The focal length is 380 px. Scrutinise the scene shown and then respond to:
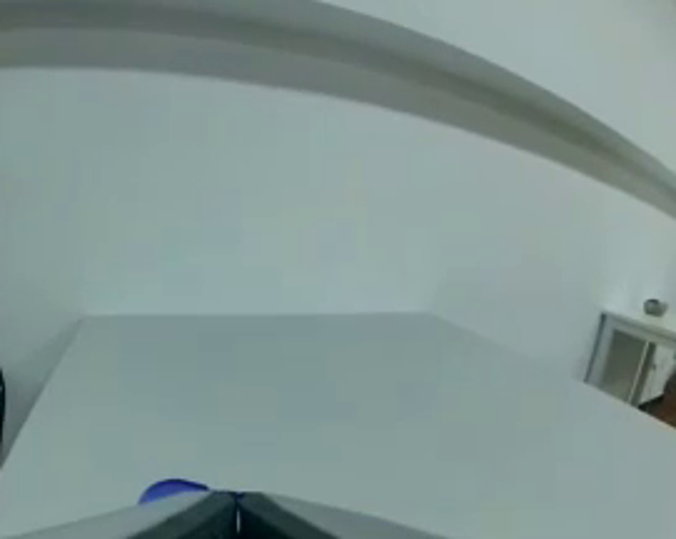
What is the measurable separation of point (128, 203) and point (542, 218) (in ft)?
4.406

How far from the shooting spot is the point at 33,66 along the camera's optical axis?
0.574m

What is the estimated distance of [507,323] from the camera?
4.464 ft

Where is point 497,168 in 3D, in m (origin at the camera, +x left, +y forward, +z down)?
(-0.513, 1.197, -0.320)

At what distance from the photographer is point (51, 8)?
56.6 cm

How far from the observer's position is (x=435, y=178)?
108.8cm

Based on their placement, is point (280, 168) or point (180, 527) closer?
point (180, 527)

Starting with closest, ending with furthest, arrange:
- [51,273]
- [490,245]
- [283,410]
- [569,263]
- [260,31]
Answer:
1. [283,410]
2. [51,273]
3. [260,31]
4. [490,245]
5. [569,263]

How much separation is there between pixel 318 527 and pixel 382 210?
976 millimetres

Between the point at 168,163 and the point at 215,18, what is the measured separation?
1.153 ft

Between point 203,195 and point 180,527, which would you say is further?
point 203,195

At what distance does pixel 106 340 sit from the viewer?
607mm

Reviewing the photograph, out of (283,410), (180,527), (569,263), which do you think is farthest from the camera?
(569,263)

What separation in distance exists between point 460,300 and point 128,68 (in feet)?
3.674

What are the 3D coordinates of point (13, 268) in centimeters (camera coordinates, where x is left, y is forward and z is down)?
(69.3, 62.3, -1.6)

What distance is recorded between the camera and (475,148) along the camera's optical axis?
3.740ft

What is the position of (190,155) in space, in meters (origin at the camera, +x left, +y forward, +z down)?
(0.314, 0.771, -0.257)

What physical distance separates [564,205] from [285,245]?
1128 mm

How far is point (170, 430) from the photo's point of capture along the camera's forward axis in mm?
392

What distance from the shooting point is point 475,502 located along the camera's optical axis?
14.12 inches

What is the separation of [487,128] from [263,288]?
0.844m

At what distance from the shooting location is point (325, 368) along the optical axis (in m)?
0.655
